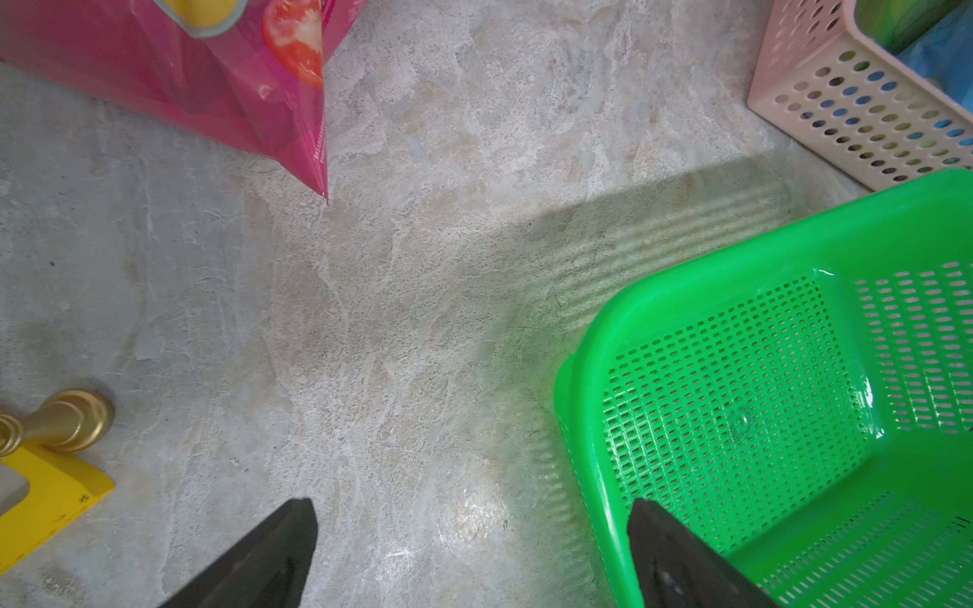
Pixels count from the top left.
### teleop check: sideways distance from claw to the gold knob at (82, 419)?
left: 19.9 centimeters

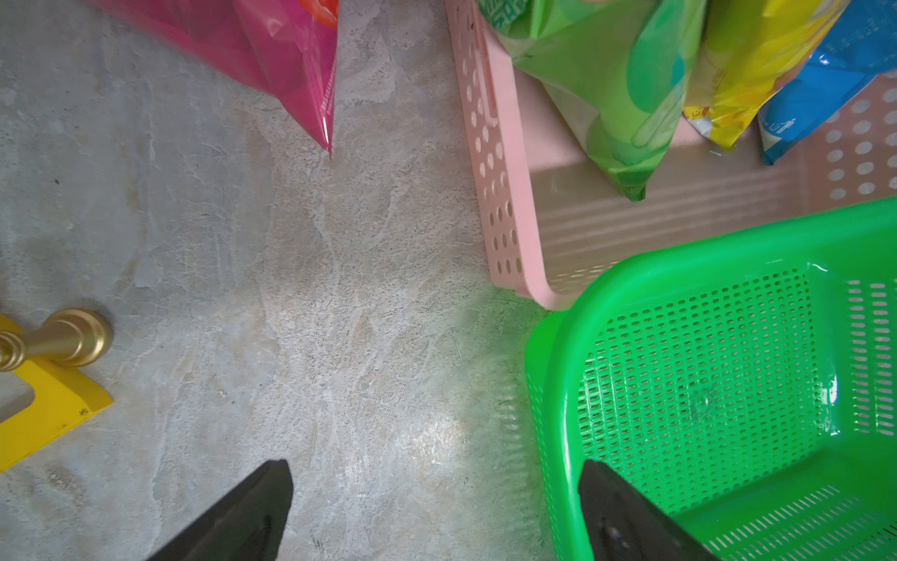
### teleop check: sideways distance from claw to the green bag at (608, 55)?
right: 6.3 centimeters

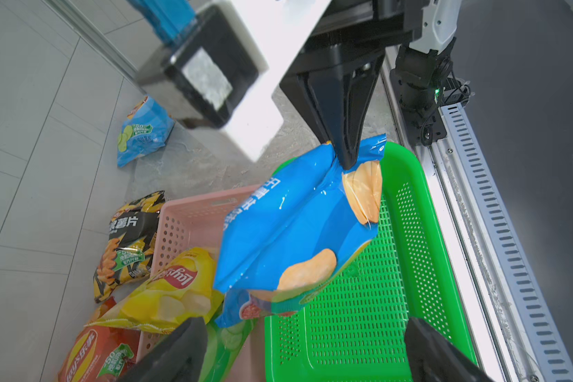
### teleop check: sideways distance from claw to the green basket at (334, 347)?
right: 4.5 centimeters

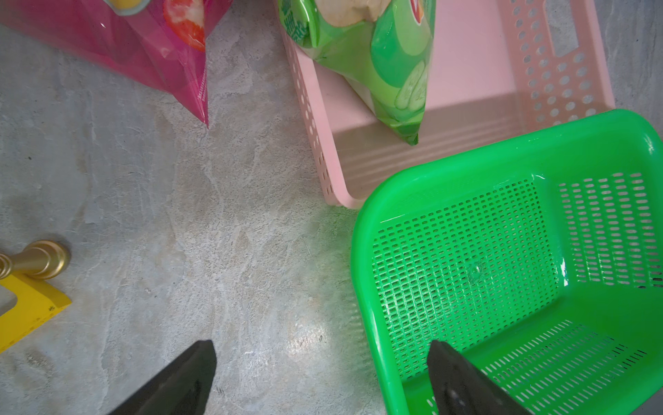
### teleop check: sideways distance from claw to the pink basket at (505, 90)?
right: 25.2 centimeters

